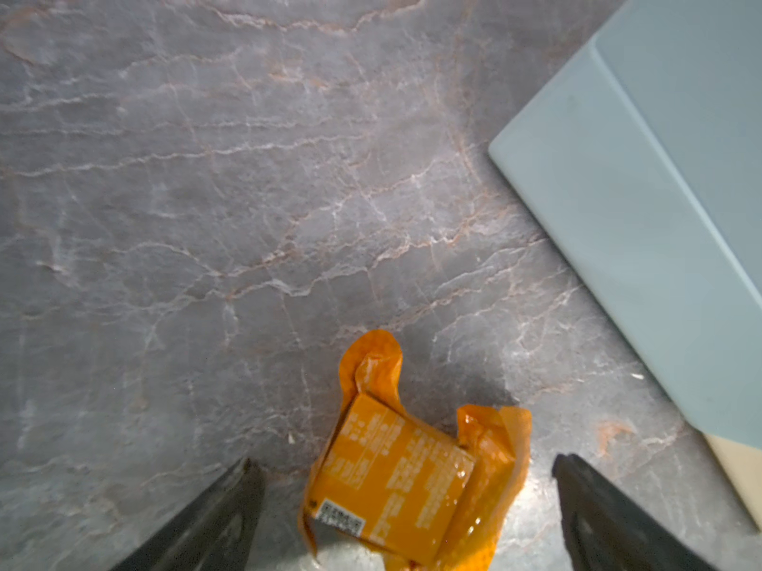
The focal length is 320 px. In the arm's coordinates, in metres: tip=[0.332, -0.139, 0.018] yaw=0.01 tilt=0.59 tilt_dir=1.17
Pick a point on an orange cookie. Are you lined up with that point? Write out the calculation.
Orange cookie: pixel (398, 475)
Where the gripper would land: (407, 469)
Error right in the picture ≈ -0.004 m
Error up in the picture ≈ 0.001 m
Picture right, in the arm's axes = (cos(yaw), sin(yaw)) = (cos(0.01), sin(0.01)) = (1.000, 0.010)
Picture up, in the arm's axes = (-sin(yaw), cos(yaw)) = (-0.010, 1.000)
Move = error right × picture right + error up × picture up = -0.004 × (1.000, 0.010) + 0.001 × (-0.010, 1.000) = (-0.004, 0.001) m
Target = tip + move = (0.332, -0.139) + (-0.004, 0.001) = (0.328, -0.138) m
Distance to move = √((-0.004)² + 0.001²) = 0.004 m
Lined up (within 0.02 m)? 0.004 < 0.02, so yes
